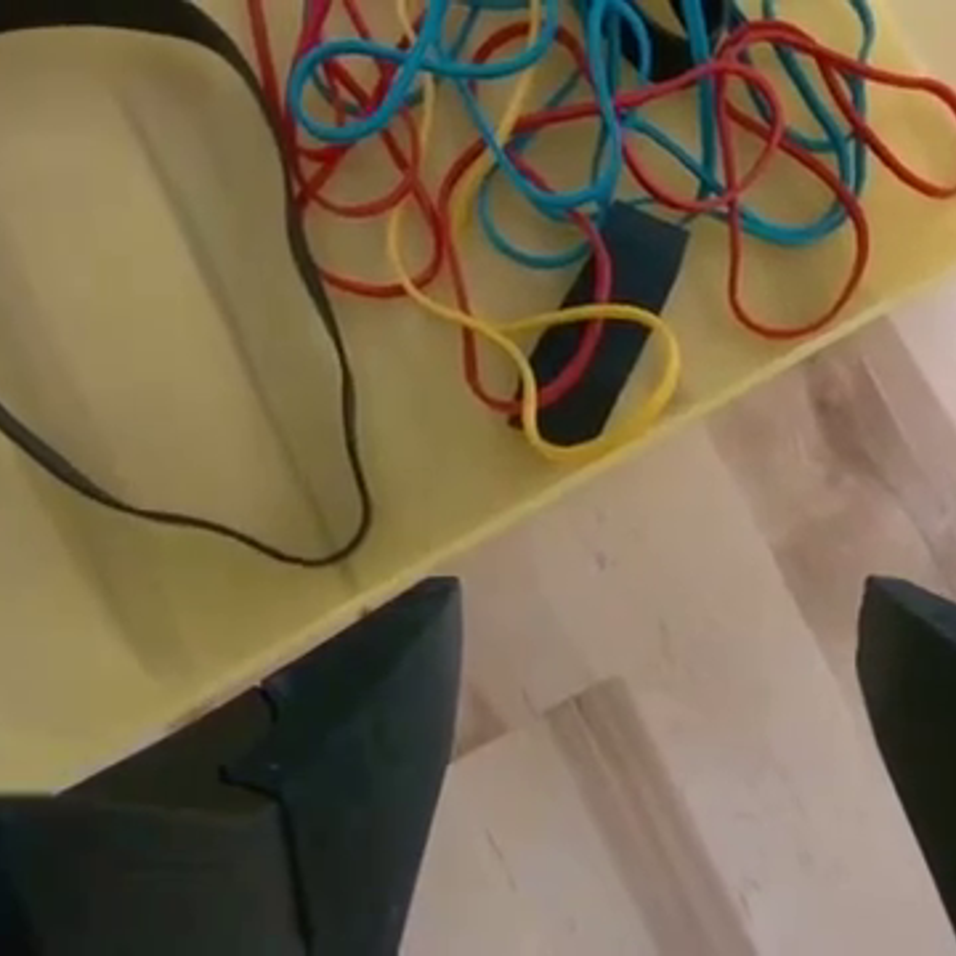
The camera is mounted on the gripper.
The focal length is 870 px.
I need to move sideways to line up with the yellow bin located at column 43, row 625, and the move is 12.1 centimetres to the left.
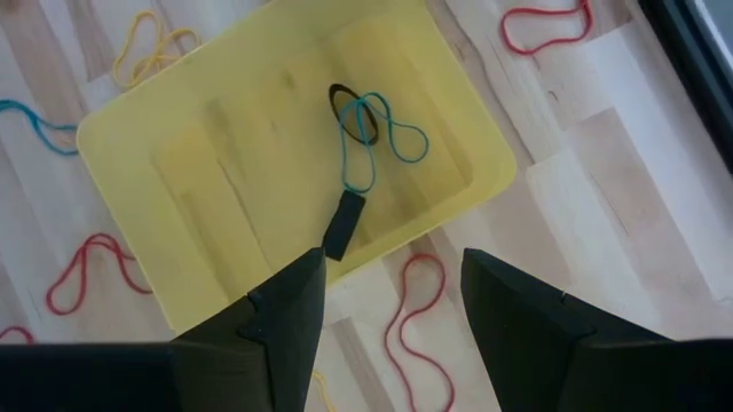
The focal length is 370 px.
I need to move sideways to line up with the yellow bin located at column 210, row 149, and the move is 14.3 centimetres to the left.
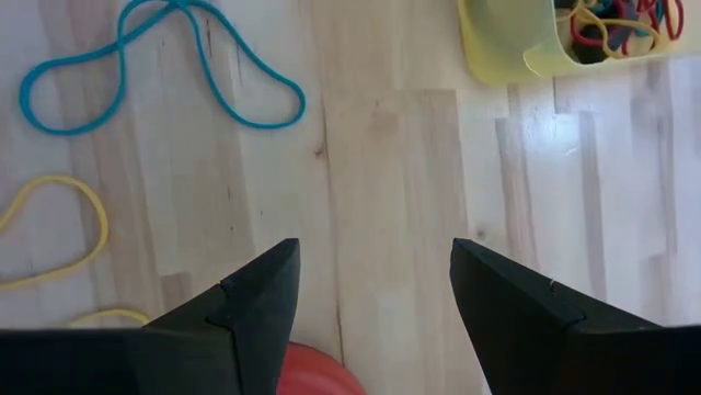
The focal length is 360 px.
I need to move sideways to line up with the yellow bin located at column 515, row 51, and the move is 7.7 centimetres to the right.
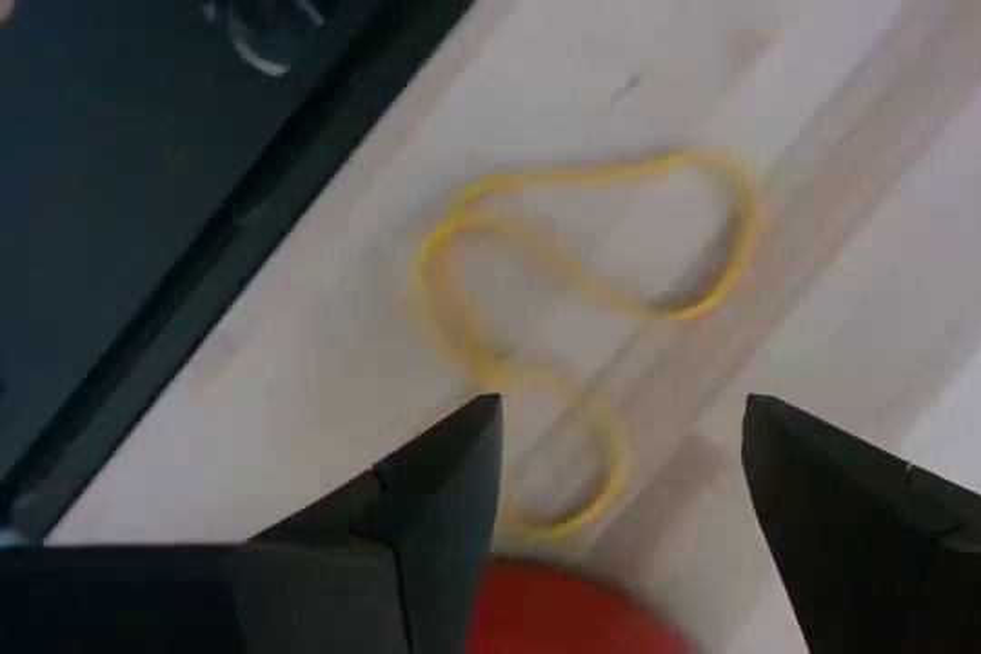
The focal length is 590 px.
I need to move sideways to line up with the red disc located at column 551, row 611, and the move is 1.6 centimetres to the left.
